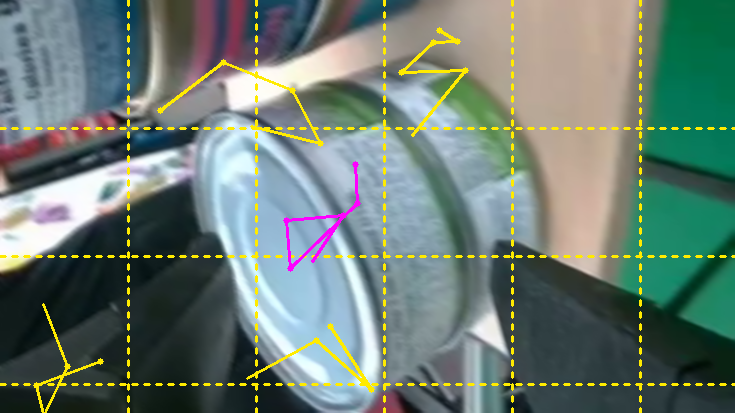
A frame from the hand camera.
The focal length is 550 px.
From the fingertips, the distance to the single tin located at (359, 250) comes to 11 mm.
